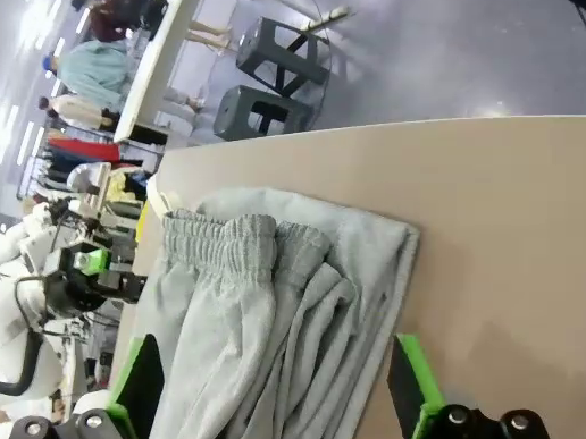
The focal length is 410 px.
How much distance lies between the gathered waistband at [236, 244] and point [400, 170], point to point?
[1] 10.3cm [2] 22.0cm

[1] 10.3cm

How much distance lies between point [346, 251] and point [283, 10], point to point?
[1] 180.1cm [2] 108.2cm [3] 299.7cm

[3] 299.7cm

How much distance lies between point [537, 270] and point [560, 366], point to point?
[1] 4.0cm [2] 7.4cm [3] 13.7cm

[1] 4.0cm

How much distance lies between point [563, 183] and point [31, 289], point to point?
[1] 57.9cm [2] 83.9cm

[1] 57.9cm

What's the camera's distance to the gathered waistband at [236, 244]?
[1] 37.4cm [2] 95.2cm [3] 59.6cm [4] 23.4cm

[4] 23.4cm

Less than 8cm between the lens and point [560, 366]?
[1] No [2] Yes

[1] No

